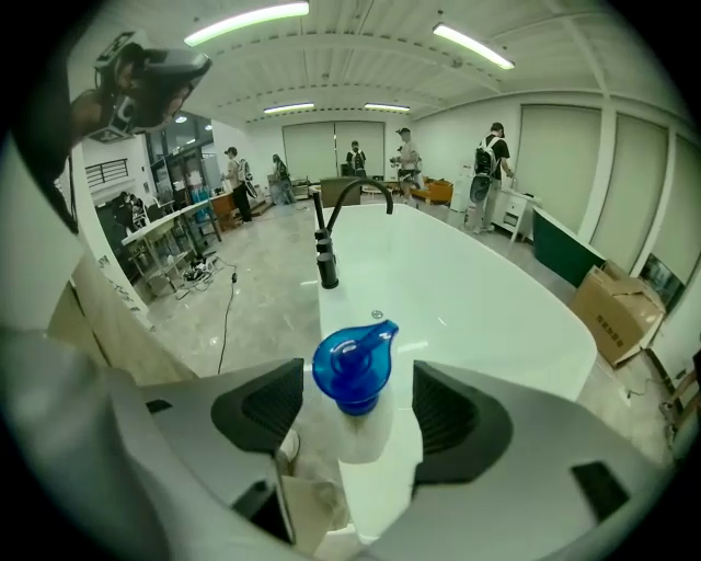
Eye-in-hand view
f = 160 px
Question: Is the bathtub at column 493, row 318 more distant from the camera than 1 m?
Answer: No

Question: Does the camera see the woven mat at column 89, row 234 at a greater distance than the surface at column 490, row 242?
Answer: Woven mat not found

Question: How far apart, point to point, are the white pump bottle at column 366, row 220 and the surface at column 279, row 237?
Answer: Not visible

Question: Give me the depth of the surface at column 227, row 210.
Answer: 2.80 m

